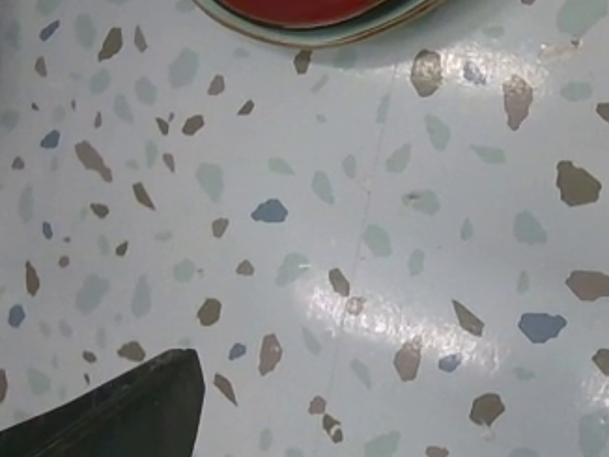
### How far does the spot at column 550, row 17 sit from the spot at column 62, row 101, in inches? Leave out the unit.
10

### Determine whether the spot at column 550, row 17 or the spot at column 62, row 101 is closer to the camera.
spot at column 550, row 17

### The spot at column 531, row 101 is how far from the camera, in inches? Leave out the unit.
11

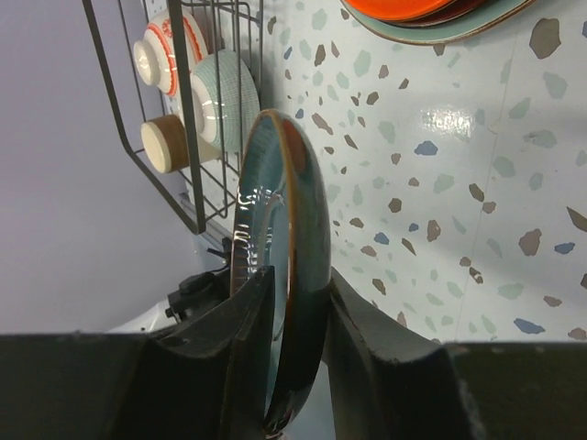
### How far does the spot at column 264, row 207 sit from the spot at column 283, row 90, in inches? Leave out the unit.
9

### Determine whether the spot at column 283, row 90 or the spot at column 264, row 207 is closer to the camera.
spot at column 264, row 207

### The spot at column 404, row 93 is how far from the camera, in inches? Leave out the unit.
10

